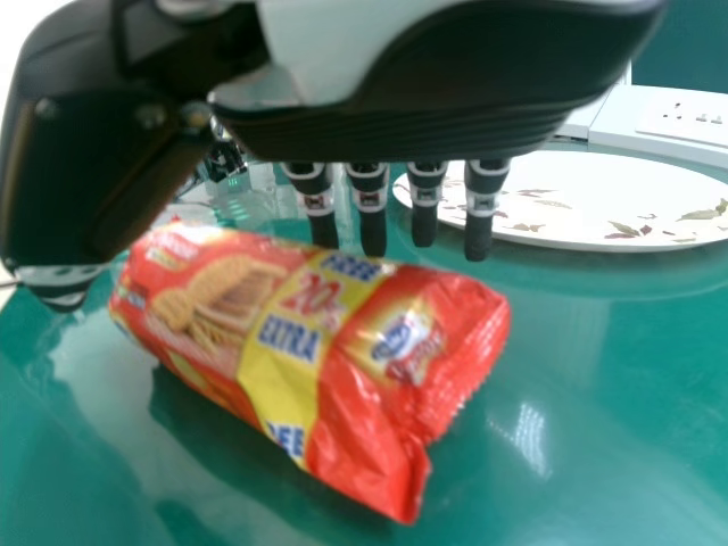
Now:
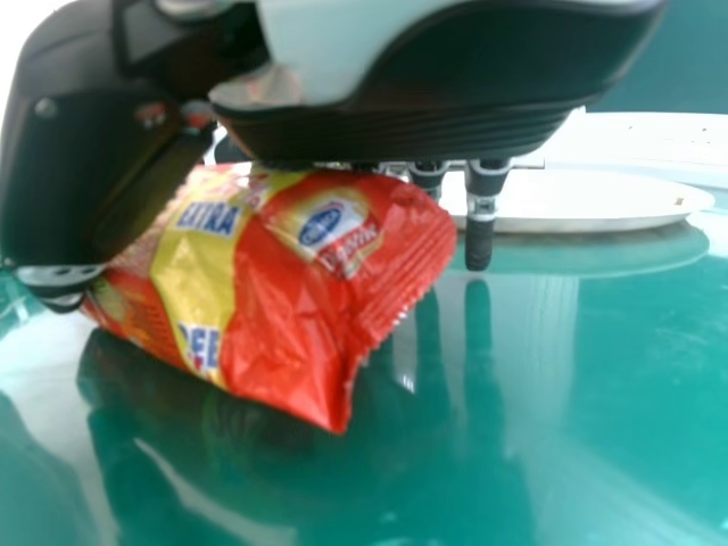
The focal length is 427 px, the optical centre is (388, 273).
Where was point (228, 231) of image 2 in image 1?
[310, 358]
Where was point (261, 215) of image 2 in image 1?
[337, 339]
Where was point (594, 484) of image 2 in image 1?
out of view
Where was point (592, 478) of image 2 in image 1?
out of view
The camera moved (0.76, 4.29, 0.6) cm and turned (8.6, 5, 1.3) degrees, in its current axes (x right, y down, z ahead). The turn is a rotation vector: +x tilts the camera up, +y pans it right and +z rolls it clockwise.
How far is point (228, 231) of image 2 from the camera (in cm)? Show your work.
In image 1: (310, 358)
Lens distortion: small
Corrected for the turn = (310, 358) rotated by (-8.6, -5, -1.3) degrees = (269, 432)
Disparity in y = 432 − 231 = 201 px
Pixels from centre = 432 − 273 = 159 px
Depth = (focal length × move down − pixels from centre × move ahead) ÷ disparity = (427 × 4.29 − 159 × 0.6) ÷ 201 = (1831.83 − 95.4) ÷ 201 = 1736.43 ÷ 201 = 8.6 cm
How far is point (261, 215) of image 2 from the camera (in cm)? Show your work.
In image 1: (337, 339)
Lens distortion: small
Corrected for the turn = (337, 339) rotated by (-8.6, -5, -1.3) degrees = (298, 410)
Disparity in y = 410 − 215 = 195 px
Pixels from centre = 410 − 273 = 137 px
Depth = (focal length × move down − pixels from centre × move ahead) ÷ disparity = (427 × 4.29 − 137 × 0.6) ÷ 195 = (1831.83 − 82.2) ÷ 195 = 1749.63 ÷ 195 = 9.0 cm
